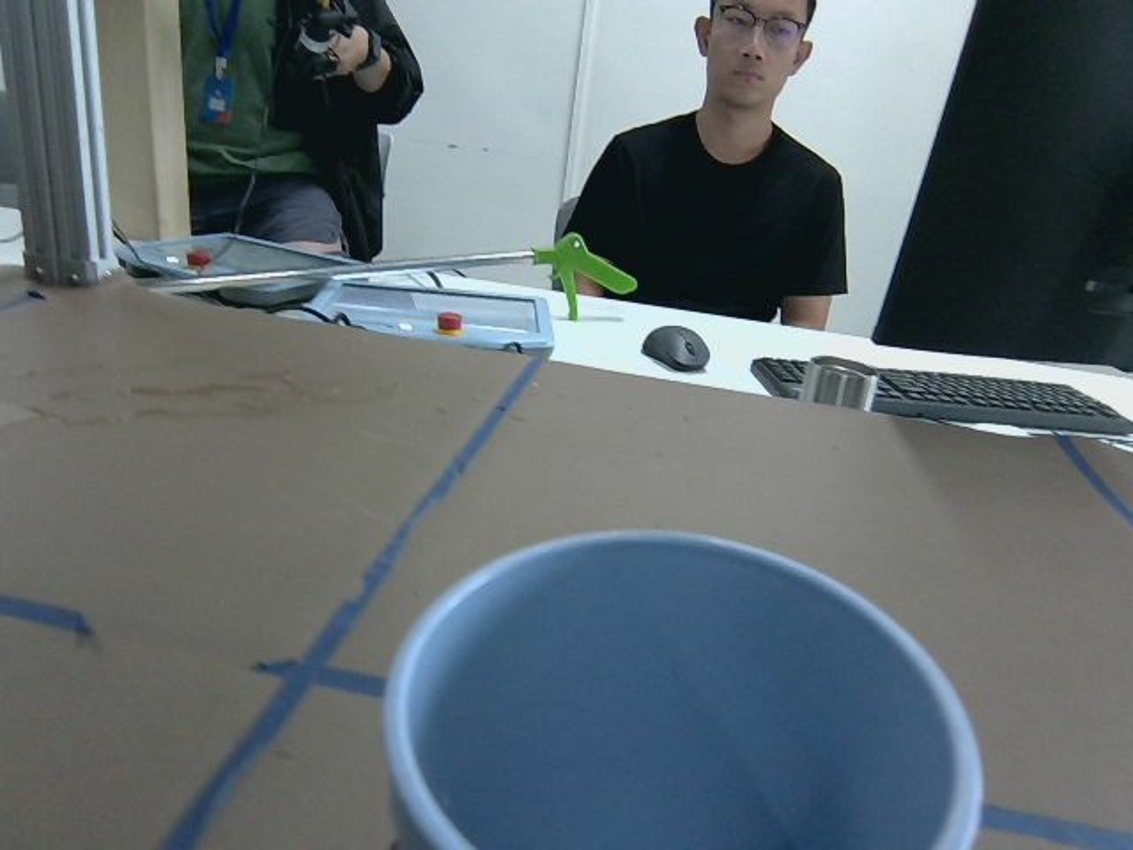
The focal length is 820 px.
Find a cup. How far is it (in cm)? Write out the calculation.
Position in the image: (836, 381)
Endpoints: (804, 375), (875, 389)
Span in the image = sqrt((875 - 804)^2 + (389 - 375)^2) = 72 px
Physical span: about 6.9 cm
Depth = focal length * physical span / span in the image = 820 * 6.9 / 72 = 78.6 cm
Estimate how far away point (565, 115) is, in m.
2.41
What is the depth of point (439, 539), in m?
0.43
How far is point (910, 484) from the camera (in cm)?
58.8
